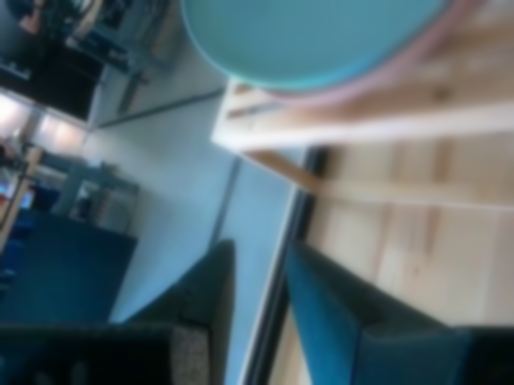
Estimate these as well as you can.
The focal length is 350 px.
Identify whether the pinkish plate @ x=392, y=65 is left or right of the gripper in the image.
right
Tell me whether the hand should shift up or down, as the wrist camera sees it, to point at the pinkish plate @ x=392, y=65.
up
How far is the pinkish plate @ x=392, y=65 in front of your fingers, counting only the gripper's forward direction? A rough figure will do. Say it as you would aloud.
four inches
